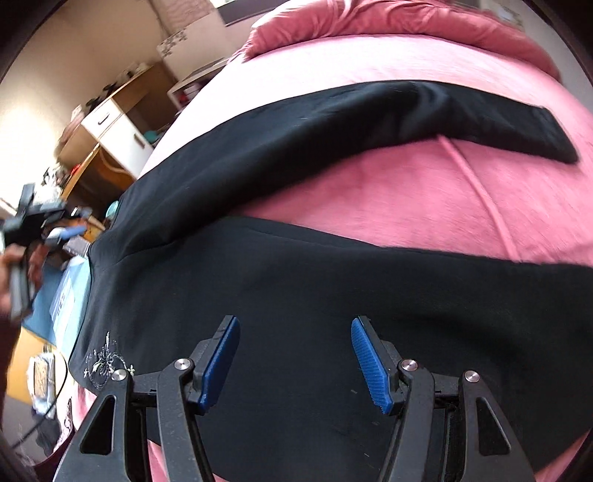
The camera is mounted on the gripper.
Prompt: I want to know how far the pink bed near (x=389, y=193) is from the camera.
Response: 19cm

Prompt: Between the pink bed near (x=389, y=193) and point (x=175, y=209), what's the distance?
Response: 23cm

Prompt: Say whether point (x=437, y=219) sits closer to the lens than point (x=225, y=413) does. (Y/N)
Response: N

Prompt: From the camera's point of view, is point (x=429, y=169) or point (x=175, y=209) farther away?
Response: point (x=175, y=209)

